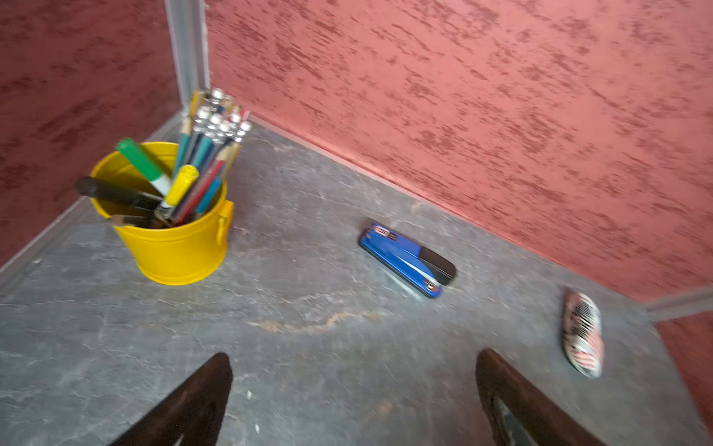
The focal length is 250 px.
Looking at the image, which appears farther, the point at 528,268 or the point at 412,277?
the point at 528,268

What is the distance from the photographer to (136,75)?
341 millimetres

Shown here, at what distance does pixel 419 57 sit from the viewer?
0.361 metres

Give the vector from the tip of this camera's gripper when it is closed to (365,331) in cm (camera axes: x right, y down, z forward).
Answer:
(1.7, 8.8, 24.3)

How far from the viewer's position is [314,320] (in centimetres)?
32.0

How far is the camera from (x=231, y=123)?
7.88 inches

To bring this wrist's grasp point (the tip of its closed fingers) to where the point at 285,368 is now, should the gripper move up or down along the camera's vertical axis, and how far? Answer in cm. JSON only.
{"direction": "down", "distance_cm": 10.4}

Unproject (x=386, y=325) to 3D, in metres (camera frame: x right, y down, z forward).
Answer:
(0.047, 0.137, 0.354)

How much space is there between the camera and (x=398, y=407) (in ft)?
1.003

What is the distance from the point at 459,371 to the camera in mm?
361

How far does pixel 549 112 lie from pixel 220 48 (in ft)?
1.736

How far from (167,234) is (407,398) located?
317 mm

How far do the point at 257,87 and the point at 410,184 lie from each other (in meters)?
0.341

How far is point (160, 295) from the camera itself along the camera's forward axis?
0.272 meters

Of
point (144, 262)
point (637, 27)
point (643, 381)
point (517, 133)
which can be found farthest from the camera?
point (643, 381)

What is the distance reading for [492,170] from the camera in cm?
47.1

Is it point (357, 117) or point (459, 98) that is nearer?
point (459, 98)

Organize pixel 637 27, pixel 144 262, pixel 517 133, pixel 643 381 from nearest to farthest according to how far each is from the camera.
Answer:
pixel 144 262
pixel 637 27
pixel 517 133
pixel 643 381

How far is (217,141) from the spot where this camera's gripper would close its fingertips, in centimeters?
18.0

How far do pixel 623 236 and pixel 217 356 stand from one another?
74.8 cm

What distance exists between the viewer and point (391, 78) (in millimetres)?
390

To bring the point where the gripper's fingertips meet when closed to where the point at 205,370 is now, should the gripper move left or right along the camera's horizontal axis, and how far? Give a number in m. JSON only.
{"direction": "left", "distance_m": 0.049}

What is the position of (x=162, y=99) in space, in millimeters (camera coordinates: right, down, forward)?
(-309, -185, 402)

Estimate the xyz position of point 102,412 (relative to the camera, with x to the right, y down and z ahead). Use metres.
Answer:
(-0.216, 0.153, 0.214)

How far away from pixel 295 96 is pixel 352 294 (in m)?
0.334

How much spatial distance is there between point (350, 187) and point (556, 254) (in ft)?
1.746
